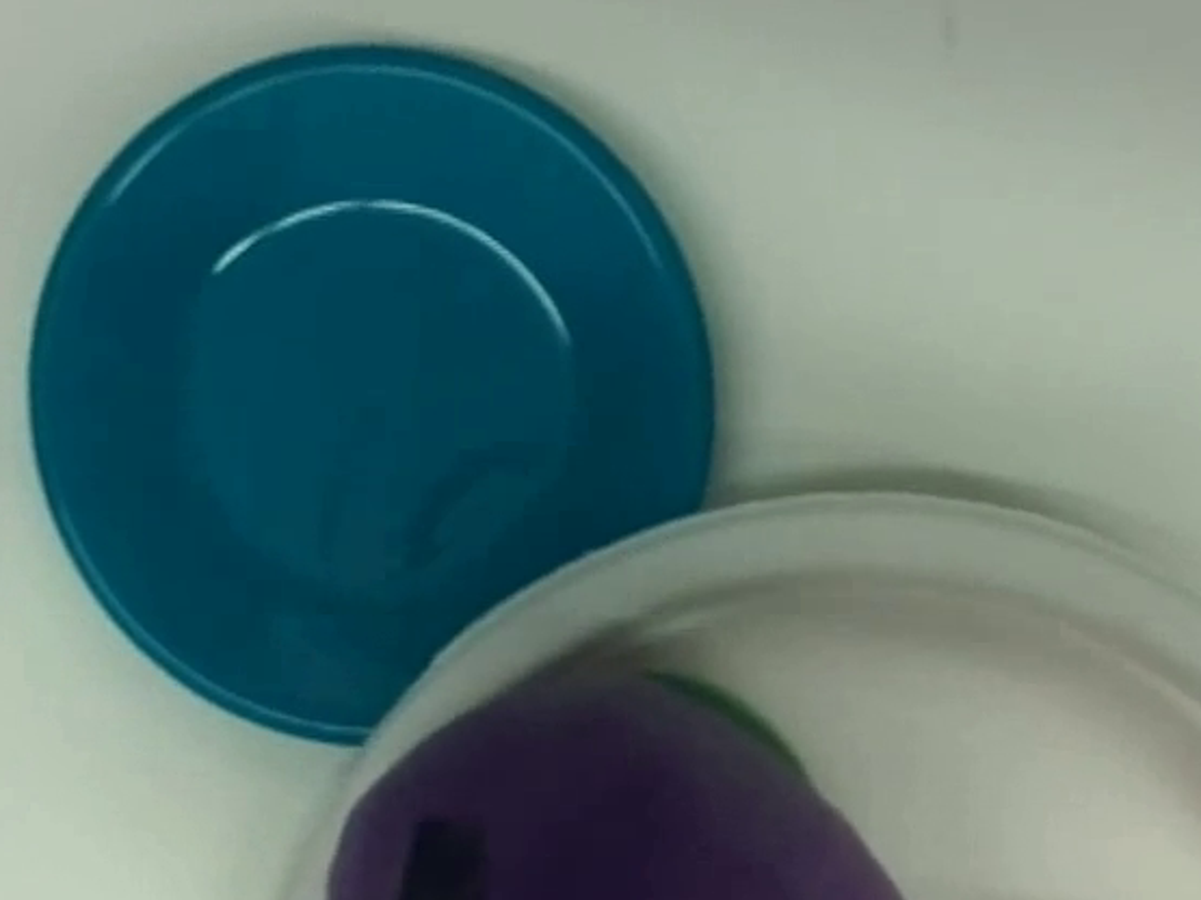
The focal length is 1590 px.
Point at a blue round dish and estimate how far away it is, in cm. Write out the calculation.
Position in the image: (377, 386)
Endpoints: (72, 557), (631, 170)
Apparent size = √((631 − 72)² + (557 − 170)²) = 680 px
True size ≈ 9.9 cm
Distance = focal length × true size ÷ apparent size = 1590 × 9.9 ÷ 680 = 23.1 cm
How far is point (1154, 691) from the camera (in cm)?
23.8
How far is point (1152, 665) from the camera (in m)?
0.238
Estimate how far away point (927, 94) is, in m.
0.233
